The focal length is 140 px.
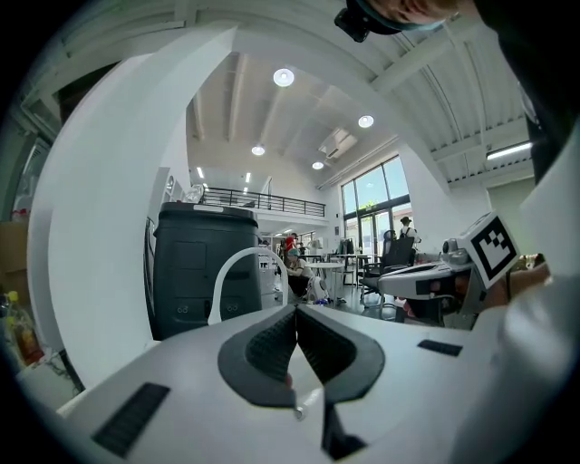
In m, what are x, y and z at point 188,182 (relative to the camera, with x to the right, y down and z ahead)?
(-2.333, -1.190, 2.555)

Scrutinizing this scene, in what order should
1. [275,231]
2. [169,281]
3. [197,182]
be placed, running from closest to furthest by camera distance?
[169,281] → [197,182] → [275,231]

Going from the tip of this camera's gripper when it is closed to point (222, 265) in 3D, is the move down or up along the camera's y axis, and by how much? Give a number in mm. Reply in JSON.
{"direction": "down", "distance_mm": 86}

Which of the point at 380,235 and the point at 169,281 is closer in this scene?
the point at 169,281

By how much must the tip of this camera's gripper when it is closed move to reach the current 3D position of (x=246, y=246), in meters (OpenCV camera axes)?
(-0.237, 0.007, 0.564)

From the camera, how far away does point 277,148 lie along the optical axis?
5.203 m

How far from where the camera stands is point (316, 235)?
688.0cm

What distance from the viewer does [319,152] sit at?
17.439 feet

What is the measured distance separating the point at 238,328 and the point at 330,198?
7.062 metres

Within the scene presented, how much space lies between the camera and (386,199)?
4324 mm

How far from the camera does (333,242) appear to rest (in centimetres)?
631.1

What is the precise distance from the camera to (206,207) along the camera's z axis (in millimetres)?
526

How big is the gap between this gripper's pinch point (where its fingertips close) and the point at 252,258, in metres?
0.626

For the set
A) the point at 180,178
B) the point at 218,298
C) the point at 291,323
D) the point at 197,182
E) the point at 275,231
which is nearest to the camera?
the point at 291,323

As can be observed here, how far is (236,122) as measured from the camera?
13.008 ft

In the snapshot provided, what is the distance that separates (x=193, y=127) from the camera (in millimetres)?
3680

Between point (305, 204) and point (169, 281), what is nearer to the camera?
point (169, 281)

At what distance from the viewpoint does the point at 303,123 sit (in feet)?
13.266

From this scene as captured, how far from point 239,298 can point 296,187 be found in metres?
6.186

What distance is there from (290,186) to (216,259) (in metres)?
6.016

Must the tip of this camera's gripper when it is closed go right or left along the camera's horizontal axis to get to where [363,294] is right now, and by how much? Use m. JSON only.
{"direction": "right", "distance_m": 1.096}

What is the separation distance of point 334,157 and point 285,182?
2510mm

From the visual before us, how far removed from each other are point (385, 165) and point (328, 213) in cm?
333.1

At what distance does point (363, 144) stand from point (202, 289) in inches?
243.34

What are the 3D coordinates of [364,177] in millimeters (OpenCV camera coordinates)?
(3085, -2466, 5166)

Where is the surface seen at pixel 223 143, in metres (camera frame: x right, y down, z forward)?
(-2.759, -3.681, 4.557)

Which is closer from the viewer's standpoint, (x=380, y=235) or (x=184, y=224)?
(x=184, y=224)
